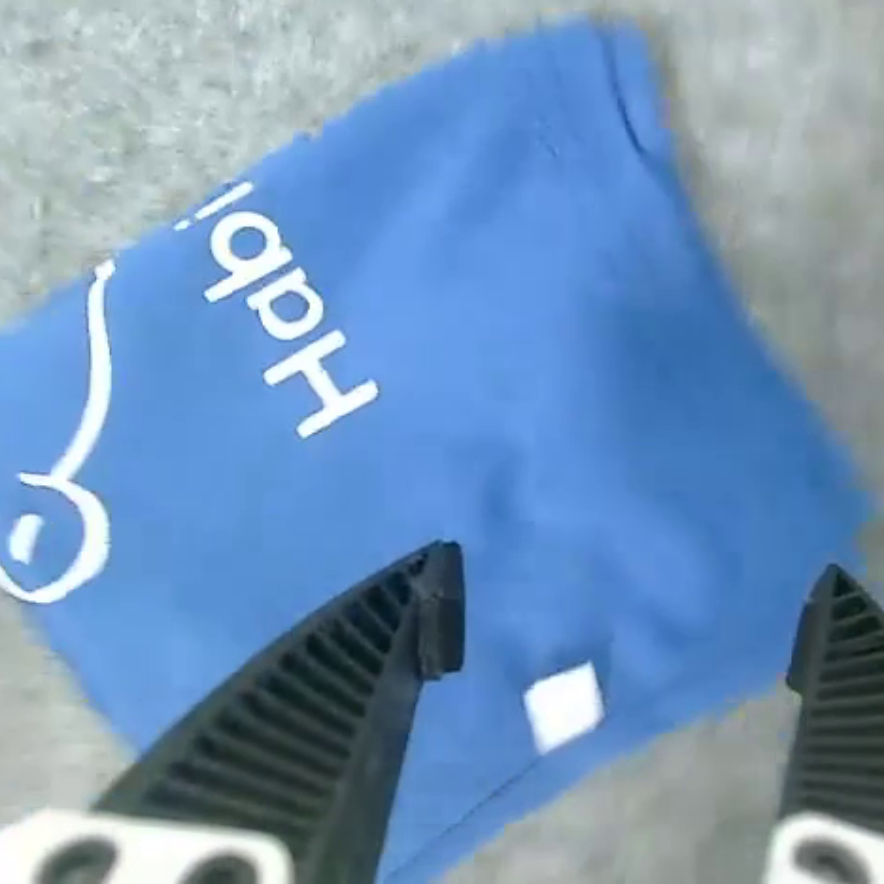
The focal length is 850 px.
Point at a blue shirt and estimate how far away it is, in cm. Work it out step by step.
Location: (469, 318)
Edge pixels: (77, 675), (733, 296)
Size in pixels = √((733 - 77)² + (675 - 296)²) = 758 px
Actual size ≈ 18.4 cm
Distance = focal length · actual size / size in pixels = 850 · 18.4 / 758 = 20.6 cm
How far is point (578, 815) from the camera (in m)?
0.221
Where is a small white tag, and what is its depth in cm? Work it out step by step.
Location: (561, 703)
Edge pixels: (530, 721), (601, 694)
Size in pixels = √((601 - 530)² + (721 - 694)²) = 76 px
Actual size ≈ 1.9 cm
Distance = focal length · actual size / size in pixels = 850 · 1.9 / 76 = 21.2 cm
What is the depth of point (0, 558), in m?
0.204
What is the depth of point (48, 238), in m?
0.195
